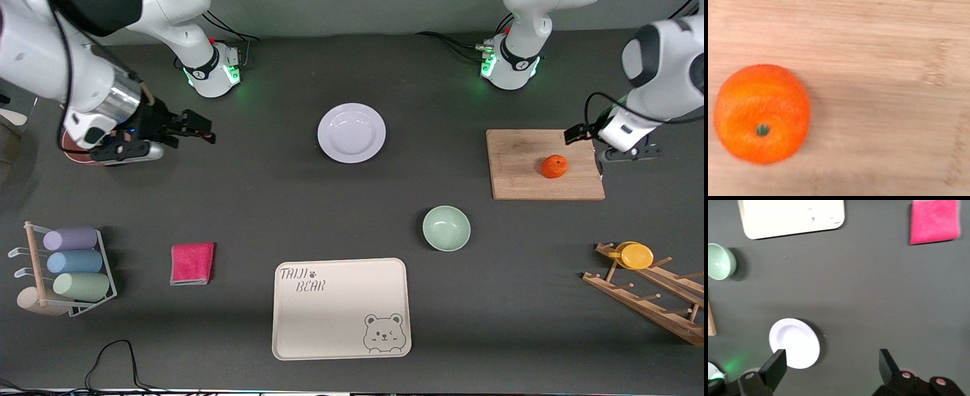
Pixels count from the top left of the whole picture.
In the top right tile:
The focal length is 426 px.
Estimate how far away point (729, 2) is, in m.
0.302
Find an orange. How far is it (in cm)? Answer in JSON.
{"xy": [761, 114], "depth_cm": 27.2}
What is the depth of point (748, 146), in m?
0.277
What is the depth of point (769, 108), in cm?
27.2
